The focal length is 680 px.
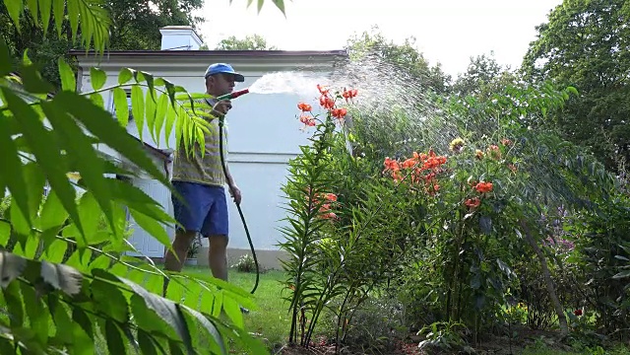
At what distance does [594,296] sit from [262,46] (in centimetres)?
4134

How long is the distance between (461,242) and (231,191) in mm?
1568

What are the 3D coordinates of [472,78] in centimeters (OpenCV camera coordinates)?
(874, -547, 3744)

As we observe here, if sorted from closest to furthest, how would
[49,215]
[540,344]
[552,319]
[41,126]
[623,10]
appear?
[41,126]
[49,215]
[540,344]
[552,319]
[623,10]

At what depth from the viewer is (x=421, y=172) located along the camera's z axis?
421 centimetres

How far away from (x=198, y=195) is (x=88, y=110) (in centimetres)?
405

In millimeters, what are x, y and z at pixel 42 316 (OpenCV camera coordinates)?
(-266, 135, 660)

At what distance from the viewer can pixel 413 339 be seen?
4426 mm

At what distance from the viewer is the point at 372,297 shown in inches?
167

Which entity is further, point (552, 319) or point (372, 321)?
point (552, 319)

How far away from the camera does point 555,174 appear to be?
5258mm

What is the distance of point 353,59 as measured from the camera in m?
14.5

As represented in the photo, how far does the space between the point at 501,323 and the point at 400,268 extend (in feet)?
3.59

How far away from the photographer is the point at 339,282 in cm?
385

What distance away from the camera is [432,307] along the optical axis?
179 inches

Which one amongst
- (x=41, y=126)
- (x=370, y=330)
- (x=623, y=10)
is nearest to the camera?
(x=41, y=126)

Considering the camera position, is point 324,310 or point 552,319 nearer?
point 324,310

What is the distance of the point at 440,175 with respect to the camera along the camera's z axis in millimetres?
4750

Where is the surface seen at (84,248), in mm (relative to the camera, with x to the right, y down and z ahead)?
(-253, 77, 743)

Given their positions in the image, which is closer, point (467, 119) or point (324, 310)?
point (324, 310)

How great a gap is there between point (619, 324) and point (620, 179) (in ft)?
6.04

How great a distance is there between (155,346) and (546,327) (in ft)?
18.0

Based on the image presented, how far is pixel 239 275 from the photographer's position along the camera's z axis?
10414 mm
